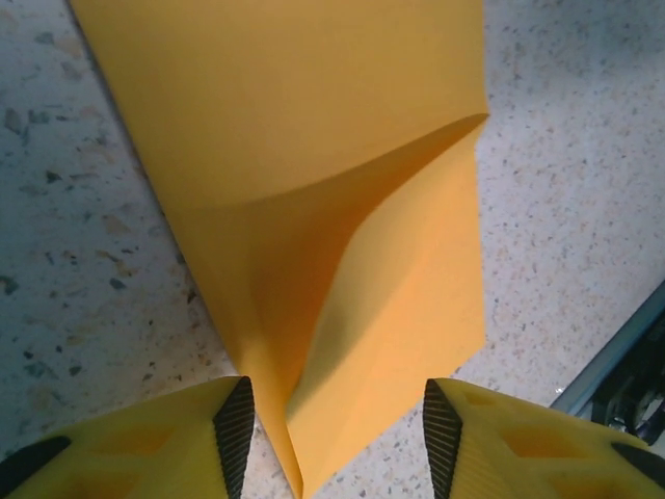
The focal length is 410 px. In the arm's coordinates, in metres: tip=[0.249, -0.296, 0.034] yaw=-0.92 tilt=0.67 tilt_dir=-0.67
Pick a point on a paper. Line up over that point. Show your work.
Paper: pixel (306, 130)
Spot straight below the gripper: (291, 356)
Offset right in the image ≈ 0.007 m
Offset up in the image ≈ 0.059 m
Image right, in the arm's axes = (cos(yaw), sin(yaw)) = (cos(-0.92), sin(-0.92)) = (0.606, -0.796)
Image up, in the arm's axes = (-sin(yaw), cos(yaw)) = (0.796, 0.606)
Move = offset right × image right + offset up × image up = 0.007 × (0.606, -0.796) + 0.059 × (0.796, 0.606) = (0.051, 0.030) m
Target = tip + move = (0.249, -0.296) + (0.051, 0.030) = (0.300, -0.266) m
Distance to move = √(0.051² + 0.030²) = 0.059 m
Lined up to begin with (within 0.02 m)? 0.059 ≥ 0.02, so no
